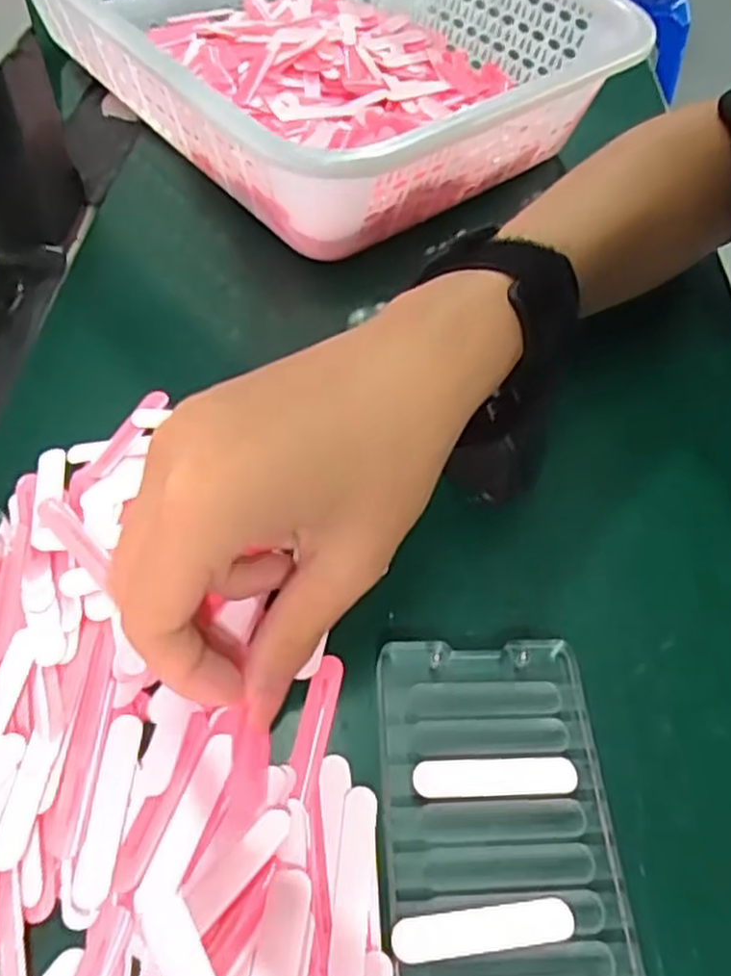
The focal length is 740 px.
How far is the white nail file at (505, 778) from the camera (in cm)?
22.8
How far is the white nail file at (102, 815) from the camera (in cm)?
22.0
